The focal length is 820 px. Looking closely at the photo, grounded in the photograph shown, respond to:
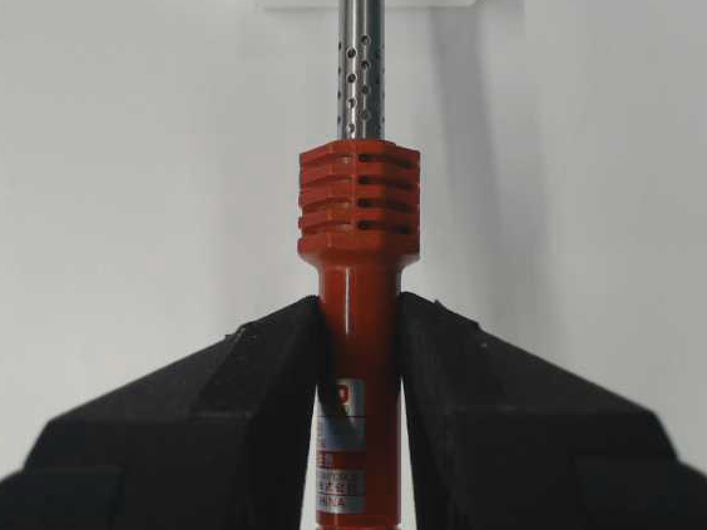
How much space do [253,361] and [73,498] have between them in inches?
1.49

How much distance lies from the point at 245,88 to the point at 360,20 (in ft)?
0.198

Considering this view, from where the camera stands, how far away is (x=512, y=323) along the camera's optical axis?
0.220 meters

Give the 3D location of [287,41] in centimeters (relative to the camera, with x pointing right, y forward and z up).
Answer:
(-1.7, 21.2, 5.8)

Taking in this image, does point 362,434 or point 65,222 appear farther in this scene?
point 65,222

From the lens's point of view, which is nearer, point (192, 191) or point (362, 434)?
point (362, 434)

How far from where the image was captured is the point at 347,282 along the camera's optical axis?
0.151 m

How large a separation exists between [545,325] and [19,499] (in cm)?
17.1

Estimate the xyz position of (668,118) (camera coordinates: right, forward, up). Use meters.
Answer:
(0.084, 0.217, 0.039)

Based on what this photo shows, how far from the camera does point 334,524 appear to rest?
0.474 feet

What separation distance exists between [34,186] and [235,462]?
0.161 meters

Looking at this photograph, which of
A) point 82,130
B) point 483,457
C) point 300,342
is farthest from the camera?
point 82,130

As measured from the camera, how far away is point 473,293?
21.9cm

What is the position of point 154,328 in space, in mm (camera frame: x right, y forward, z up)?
(-53, 217, -17)

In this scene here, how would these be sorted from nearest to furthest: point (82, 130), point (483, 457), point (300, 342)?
point (483, 457), point (300, 342), point (82, 130)

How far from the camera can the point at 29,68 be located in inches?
8.28

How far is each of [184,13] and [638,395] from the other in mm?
158

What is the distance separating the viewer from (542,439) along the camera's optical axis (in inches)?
3.06

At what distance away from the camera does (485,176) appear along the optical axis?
21.6cm

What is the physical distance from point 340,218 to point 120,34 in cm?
9.7

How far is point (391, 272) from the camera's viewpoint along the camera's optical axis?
15.3 cm

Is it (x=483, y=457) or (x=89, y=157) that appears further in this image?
(x=89, y=157)

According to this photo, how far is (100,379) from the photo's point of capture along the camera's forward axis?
8.56 inches
